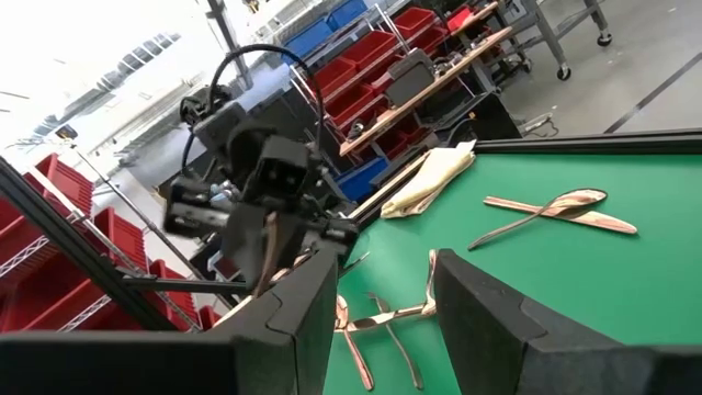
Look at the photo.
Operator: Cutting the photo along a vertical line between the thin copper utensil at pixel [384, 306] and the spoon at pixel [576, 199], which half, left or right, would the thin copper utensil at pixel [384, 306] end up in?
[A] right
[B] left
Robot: [B] left
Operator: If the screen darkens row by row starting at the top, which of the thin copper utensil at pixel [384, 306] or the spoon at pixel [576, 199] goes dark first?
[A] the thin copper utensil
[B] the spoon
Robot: [B] the spoon
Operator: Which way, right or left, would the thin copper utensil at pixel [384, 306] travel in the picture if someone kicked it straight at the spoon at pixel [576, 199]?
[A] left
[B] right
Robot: [B] right
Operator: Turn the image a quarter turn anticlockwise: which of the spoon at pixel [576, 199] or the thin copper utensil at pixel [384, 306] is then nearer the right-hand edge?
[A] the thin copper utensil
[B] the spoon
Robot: [A] the thin copper utensil
